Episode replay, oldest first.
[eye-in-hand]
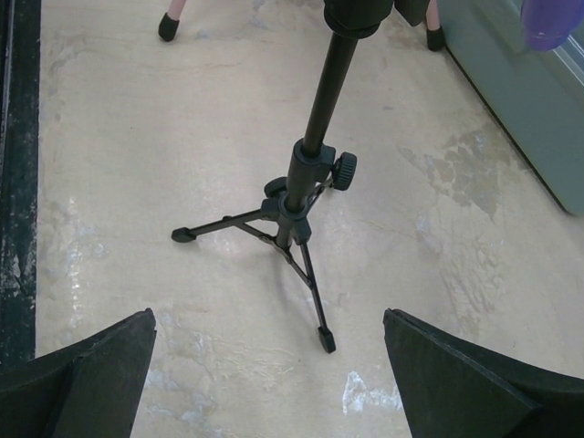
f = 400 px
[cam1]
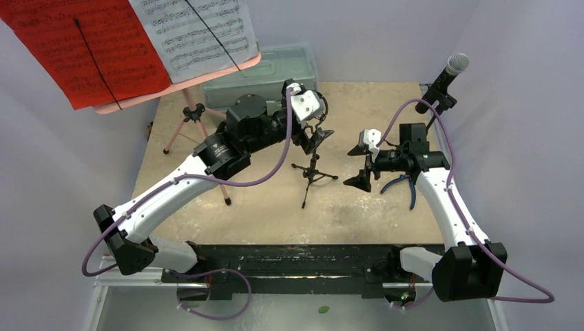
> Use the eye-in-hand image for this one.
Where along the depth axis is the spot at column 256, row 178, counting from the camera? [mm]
About 395 millimeters.
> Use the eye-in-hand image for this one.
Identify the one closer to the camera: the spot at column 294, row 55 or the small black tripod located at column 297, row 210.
The small black tripod located at column 297, row 210, by the look of it.
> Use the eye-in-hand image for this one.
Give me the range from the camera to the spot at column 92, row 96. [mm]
Estimated at 412 millimeters.
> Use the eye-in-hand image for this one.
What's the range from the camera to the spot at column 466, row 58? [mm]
Approximately 469 millimeters.
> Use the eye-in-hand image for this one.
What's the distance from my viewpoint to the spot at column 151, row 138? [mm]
399 millimeters, roughly.
